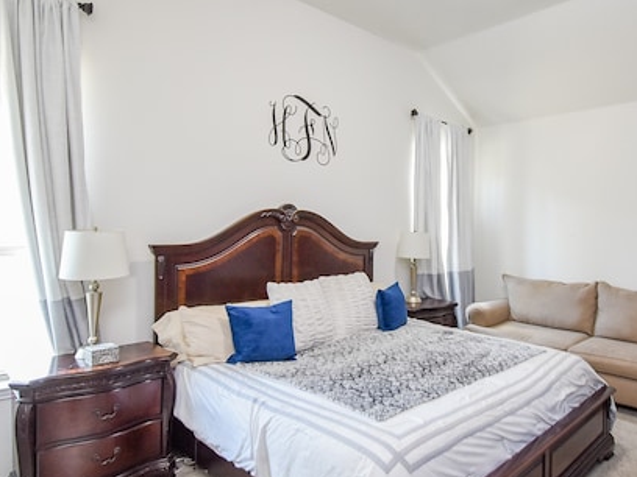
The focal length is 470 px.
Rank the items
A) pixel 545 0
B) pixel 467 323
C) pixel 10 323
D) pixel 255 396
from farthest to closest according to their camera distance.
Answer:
pixel 467 323 → pixel 545 0 → pixel 10 323 → pixel 255 396

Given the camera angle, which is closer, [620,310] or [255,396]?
[255,396]

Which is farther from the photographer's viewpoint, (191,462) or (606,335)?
(606,335)

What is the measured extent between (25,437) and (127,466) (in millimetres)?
500

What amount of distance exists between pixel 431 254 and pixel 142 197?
8.88ft

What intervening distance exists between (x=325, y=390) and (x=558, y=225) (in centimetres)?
350

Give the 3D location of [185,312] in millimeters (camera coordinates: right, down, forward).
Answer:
(-773, 440, 2882)

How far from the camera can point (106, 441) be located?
7.93ft

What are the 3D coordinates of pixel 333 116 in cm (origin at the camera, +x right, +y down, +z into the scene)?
(14, -103, 397)

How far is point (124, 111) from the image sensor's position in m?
2.96

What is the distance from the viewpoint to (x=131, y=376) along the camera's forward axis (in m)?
2.49

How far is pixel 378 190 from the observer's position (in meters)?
4.33

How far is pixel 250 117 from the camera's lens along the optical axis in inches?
137

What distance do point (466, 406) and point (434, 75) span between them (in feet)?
12.5

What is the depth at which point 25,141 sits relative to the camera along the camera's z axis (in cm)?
260

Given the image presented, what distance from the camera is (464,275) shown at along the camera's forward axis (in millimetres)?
4909

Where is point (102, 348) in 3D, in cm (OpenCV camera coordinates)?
(-107, 55, 249)

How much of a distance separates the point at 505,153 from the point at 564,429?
3.49 meters

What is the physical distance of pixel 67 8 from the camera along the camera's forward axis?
273 cm

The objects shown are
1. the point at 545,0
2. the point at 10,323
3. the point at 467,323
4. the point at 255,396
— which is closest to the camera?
the point at 255,396

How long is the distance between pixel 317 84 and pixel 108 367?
2.58 metres

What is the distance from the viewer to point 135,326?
9.80 ft

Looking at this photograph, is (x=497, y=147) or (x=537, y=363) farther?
(x=497, y=147)
